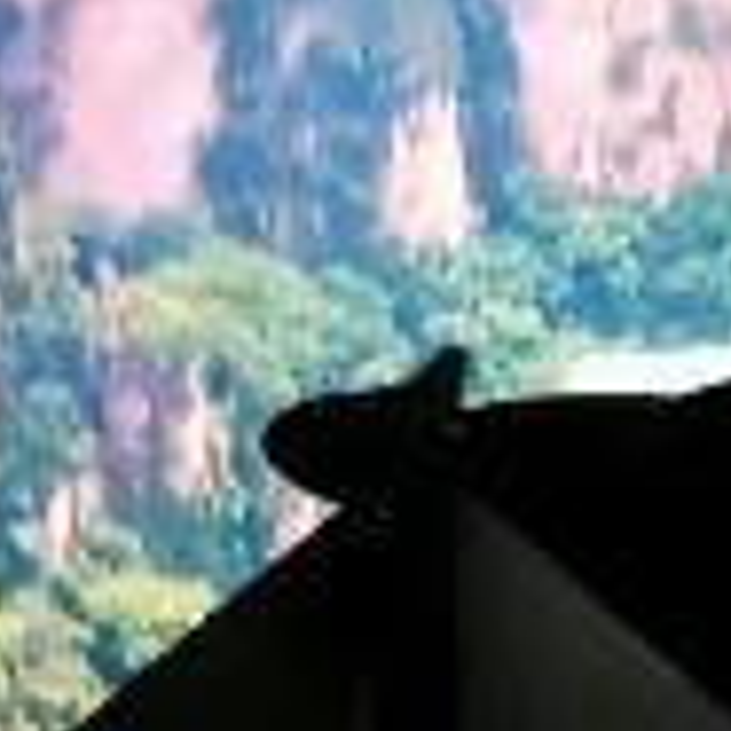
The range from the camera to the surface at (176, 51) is sixty-three centimetres.
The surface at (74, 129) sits sixty-two centimetres from the camera.
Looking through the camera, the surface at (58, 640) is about sixty-two centimetres away.
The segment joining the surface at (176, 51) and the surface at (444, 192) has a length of ten centimetres.
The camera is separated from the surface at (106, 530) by sixty-two centimetres.
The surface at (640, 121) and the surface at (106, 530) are twenty-two centimetres apart.
